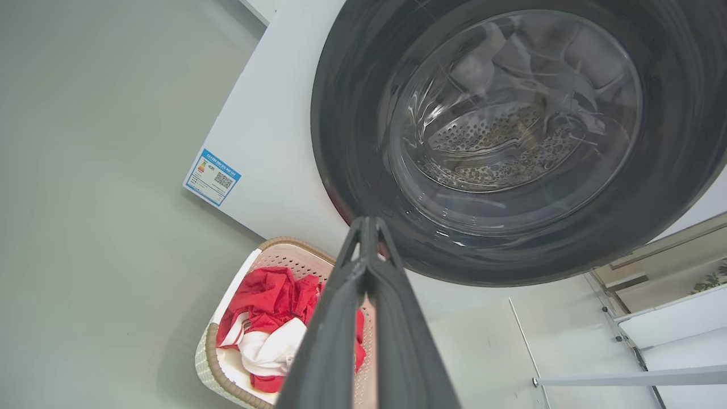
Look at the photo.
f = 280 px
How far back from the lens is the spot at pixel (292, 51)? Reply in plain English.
The spot at pixel (292, 51) sits 31.6 centimeters from the camera.
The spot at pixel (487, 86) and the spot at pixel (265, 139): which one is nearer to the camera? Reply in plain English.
Out of the spot at pixel (487, 86) and the spot at pixel (265, 139), closest to the camera is the spot at pixel (487, 86).
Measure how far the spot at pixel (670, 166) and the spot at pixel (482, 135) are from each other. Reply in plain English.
Straight-line distance, the spot at pixel (670, 166) to the spot at pixel (482, 135): 21.5 centimeters.
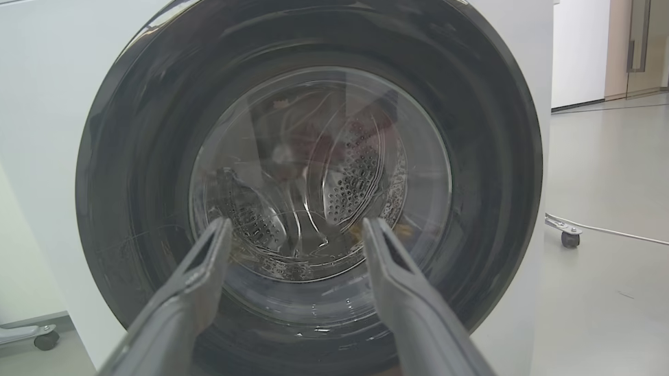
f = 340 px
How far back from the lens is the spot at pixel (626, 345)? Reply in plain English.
The spot at pixel (626, 345) sits 71.4 centimeters from the camera.
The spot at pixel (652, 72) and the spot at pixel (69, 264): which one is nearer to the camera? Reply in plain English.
Out of the spot at pixel (652, 72) and the spot at pixel (69, 264), closest to the camera is the spot at pixel (69, 264).
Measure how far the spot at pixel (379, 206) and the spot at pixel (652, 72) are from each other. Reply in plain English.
Straight-line distance, the spot at pixel (379, 206) to the spot at pixel (652, 72): 414.6 centimeters.
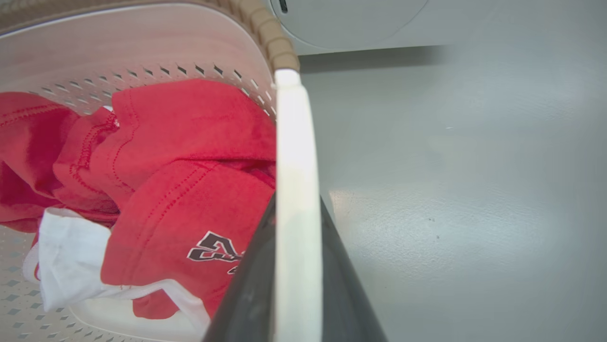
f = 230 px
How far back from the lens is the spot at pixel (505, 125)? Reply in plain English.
The spot at pixel (505, 125) sits 18.2 centimeters from the camera.
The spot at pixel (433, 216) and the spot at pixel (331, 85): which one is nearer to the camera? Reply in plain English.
Out of the spot at pixel (433, 216) and the spot at pixel (331, 85), closest to the camera is the spot at pixel (433, 216).
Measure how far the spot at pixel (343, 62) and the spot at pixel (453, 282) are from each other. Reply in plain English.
Straight-line distance, the spot at pixel (343, 62) to the spot at pixel (453, 282): 20.8 centimeters.
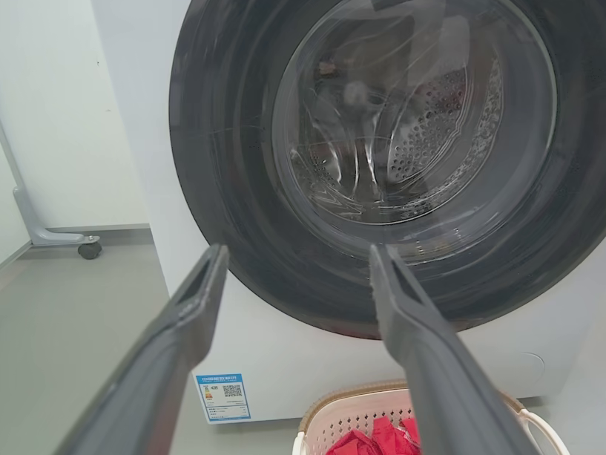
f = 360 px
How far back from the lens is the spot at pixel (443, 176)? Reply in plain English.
The spot at pixel (443, 176) sits 43.9 centimeters from the camera.
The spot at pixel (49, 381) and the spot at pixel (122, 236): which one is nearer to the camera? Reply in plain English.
Out of the spot at pixel (49, 381) and the spot at pixel (122, 236), closest to the camera is the spot at pixel (49, 381).
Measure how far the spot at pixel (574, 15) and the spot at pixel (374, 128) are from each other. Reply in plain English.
Straight-line distance, the spot at pixel (574, 15) to the spot at pixel (374, 128): 19.8 centimeters.
